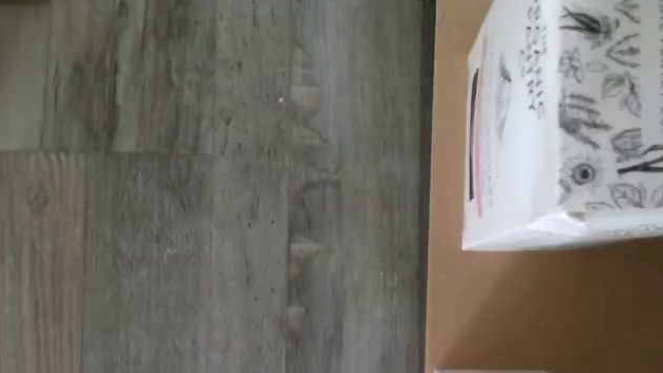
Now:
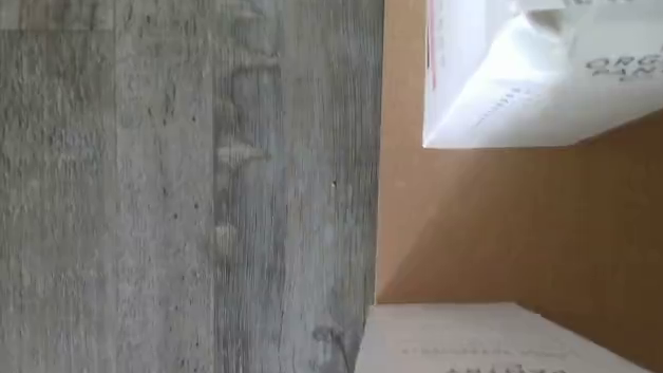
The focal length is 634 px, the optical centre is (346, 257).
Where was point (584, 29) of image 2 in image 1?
[597, 219]
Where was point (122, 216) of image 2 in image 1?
[213, 298]
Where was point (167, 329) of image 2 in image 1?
out of view
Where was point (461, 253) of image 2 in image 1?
[493, 330]
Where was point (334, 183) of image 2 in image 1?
[382, 272]
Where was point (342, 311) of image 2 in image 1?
out of view
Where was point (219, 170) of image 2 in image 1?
[291, 262]
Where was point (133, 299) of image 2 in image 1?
[220, 366]
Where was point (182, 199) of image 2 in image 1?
[261, 285]
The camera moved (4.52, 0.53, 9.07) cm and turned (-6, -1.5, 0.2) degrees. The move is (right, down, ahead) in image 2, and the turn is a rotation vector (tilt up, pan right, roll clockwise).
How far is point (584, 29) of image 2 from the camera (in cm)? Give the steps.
In image 1: (597, 219)
Lens distortion: small
With the camera's turn undone = (597, 219) rotated by (6, 1.5, -0.2) degrees = (619, 150)
Parallax in y = 150 − 29 = 121 px
Pixels from centre = 150 − 257 = -107 px
Depth = (focal length × move down − pixels from centre × move ahead) ÷ parallax = (634 × 0.53 − (-107) × 9.07) ÷ 121 = (336.02 − (-970.49)) ÷ 121 = 1306.51 ÷ 121 = 10.8 cm
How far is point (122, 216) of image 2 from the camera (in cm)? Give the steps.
In image 1: (213, 298)
Lens distortion: small
With the camera's turn undone = (213, 298) rotated by (6, 1.5, -0.2) degrees = (230, 232)
Parallax in x = 230 − 122 = 108 px
Pixels from centre = 230 − 346 = -116 px
Depth = (focal length × move right − pixels from centre × move ahead) ÷ parallax = (634 × 4.52 − (-116) × 9.07) ÷ 108 = (2865.68 − (-1052.12)) ÷ 108 = 3917.8 ÷ 108 = 36.3 cm
